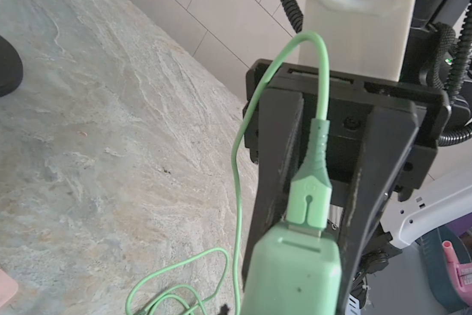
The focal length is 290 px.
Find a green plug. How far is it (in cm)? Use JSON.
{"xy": [309, 193], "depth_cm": 8.6}
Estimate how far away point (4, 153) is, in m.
0.310
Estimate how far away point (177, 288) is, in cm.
34.9
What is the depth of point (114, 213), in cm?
35.0
